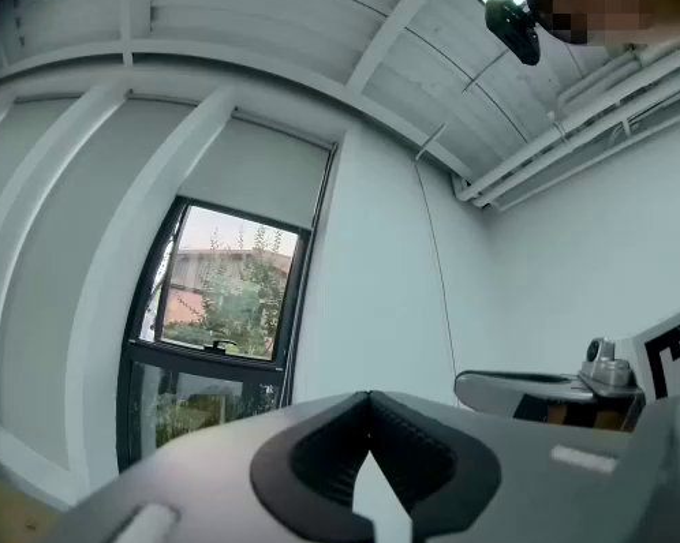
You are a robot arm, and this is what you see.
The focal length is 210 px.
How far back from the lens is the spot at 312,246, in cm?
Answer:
110.7 centimetres
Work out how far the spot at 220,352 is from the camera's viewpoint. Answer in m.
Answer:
0.980 metres
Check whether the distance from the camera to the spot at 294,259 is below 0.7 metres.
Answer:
no
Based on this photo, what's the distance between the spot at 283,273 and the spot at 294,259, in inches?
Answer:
5.8 inches
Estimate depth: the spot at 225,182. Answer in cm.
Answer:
102.0 centimetres
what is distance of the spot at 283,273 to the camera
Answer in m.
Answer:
1.191 metres
